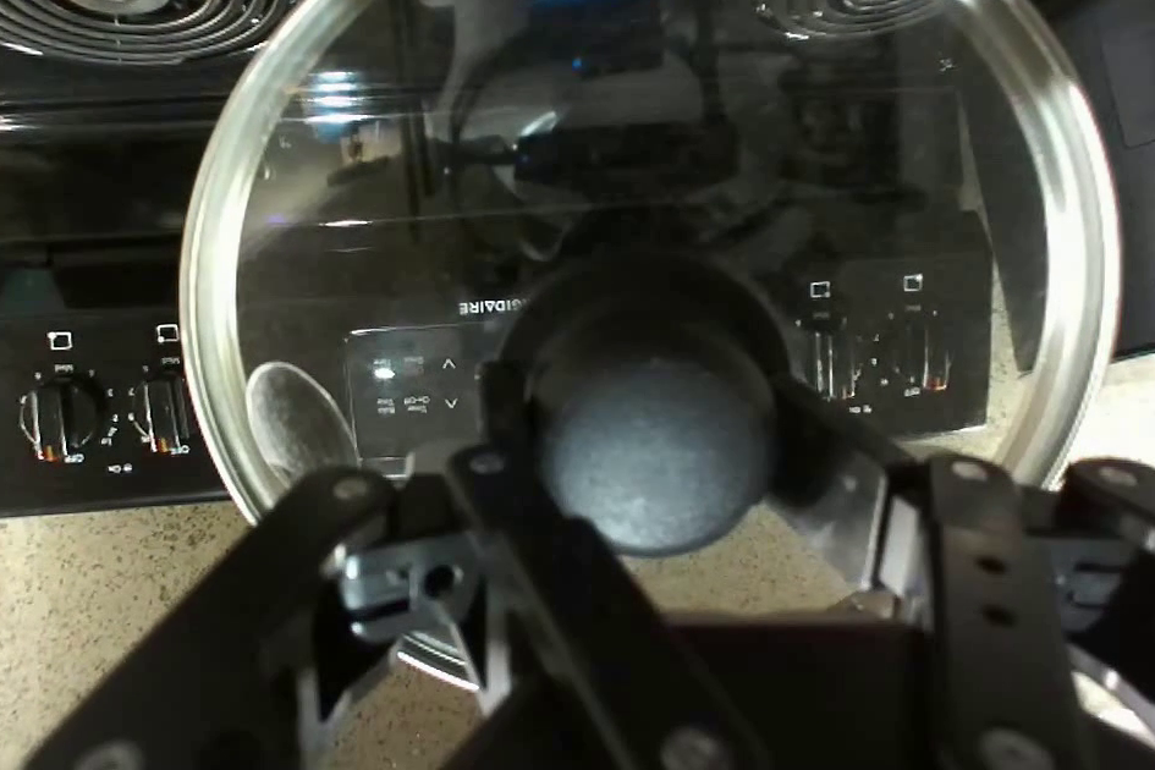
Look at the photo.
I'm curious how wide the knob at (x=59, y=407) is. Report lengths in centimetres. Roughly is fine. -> 5 centimeters.
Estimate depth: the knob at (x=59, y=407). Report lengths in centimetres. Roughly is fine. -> 62 centimeters.
